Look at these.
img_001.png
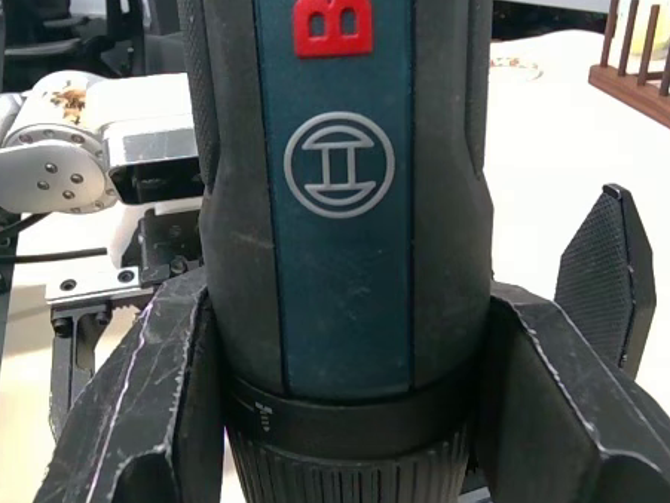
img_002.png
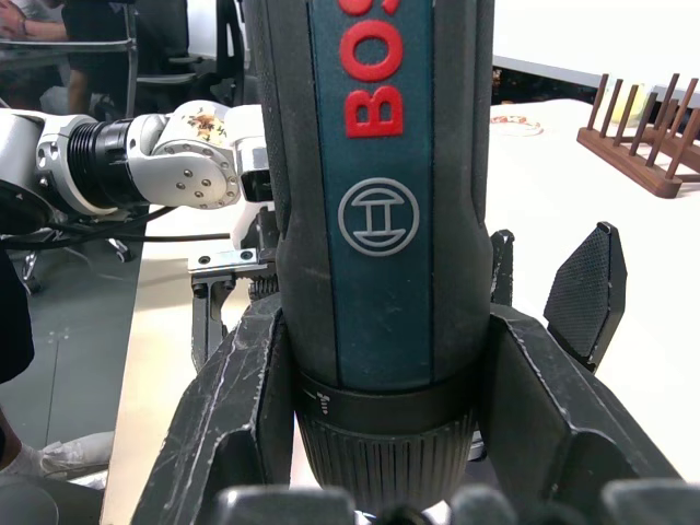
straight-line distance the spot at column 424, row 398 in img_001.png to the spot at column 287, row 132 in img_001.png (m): 0.04
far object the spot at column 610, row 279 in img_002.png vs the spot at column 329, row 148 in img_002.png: spot at column 610, row 279 in img_002.png
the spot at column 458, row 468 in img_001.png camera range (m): 0.09
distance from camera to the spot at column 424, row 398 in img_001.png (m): 0.07
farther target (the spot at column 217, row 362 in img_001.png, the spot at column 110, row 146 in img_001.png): spot at column 110, row 146 in img_001.png
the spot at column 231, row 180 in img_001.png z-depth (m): 0.06
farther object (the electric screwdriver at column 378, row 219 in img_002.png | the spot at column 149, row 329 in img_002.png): spot at column 149, row 329 in img_002.png
